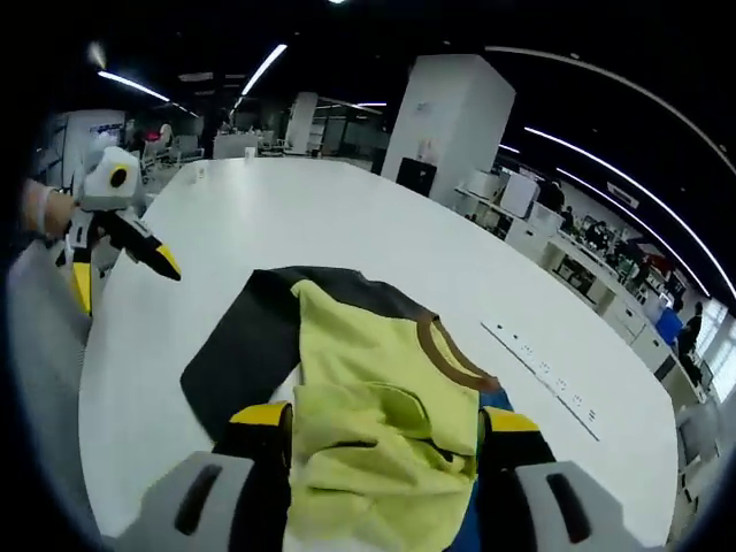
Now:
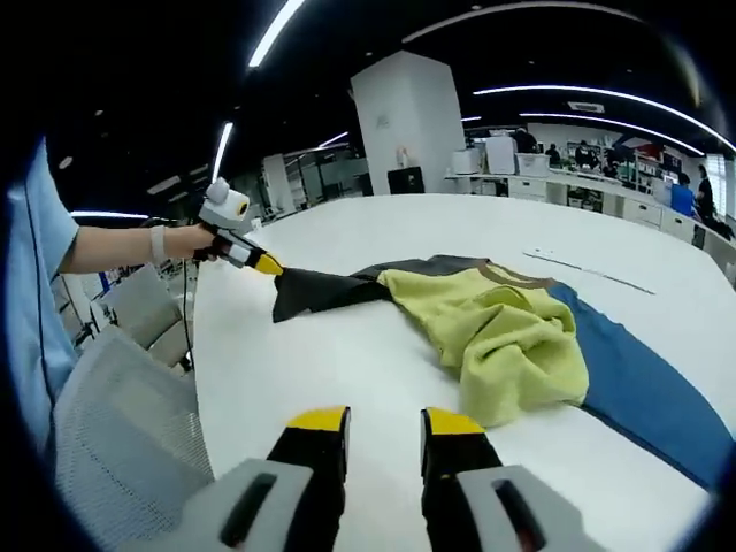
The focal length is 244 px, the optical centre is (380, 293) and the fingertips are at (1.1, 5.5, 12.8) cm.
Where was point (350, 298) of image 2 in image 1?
[257, 293]
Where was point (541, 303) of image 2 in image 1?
[448, 431]
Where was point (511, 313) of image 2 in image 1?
[382, 452]
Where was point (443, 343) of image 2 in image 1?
[301, 425]
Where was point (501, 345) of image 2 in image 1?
[347, 490]
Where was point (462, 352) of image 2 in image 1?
[310, 455]
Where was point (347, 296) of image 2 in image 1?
[255, 290]
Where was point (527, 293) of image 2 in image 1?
[438, 408]
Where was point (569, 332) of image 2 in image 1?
[467, 478]
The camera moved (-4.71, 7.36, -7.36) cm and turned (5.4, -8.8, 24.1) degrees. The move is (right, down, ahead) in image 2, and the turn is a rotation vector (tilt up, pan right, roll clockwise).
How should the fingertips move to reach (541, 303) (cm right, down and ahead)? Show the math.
In image 1: (448, 431)
Lens distortion: too large to triangulate
Estimated depth ≈ 20.7 cm
Right of the camera ≈ 16.2 cm
Down from the camera ≈ 1.0 cm
From the fingertips = (right, down, depth) − fingertips = (16.2, 1.0, 20.7) − (1.1, 5.5, 12.8) = (15.1, -4.5, 7.9) cm
Between the fingers? no
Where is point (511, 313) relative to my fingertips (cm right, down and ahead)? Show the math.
In image 1: (382, 452)
Lens distortion: too large to triangulate
Estimated depth ≈ 17.7 cm
Right of the camera ≈ 10.6 cm
Down from the camera ≈ 1.6 cm
From the fingertips = (right, down, depth) − fingertips = (10.6, 1.6, 17.7) − (1.1, 5.5, 12.8) = (9.5, -3.9, 4.9) cm
Between the fingers? no
